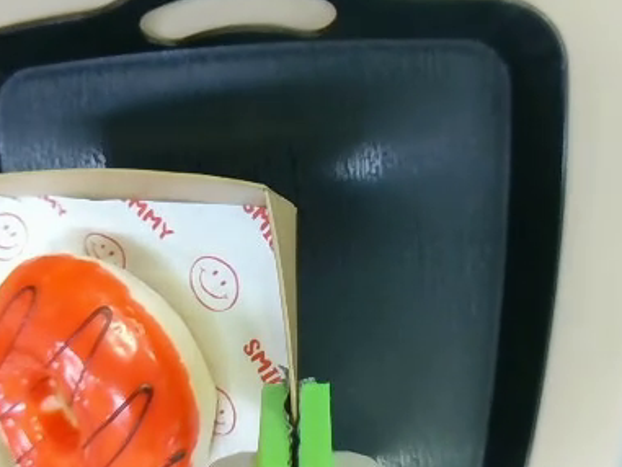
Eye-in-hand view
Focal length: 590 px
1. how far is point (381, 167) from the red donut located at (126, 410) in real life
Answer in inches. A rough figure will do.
About 7 in.
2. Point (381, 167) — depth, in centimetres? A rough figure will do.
About 28 cm.
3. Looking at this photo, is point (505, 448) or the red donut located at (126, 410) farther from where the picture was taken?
Point (505, 448).
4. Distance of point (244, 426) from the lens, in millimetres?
About 174 mm.
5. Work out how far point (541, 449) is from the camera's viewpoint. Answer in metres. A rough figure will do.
About 0.33 m.
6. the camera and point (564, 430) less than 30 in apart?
Yes.
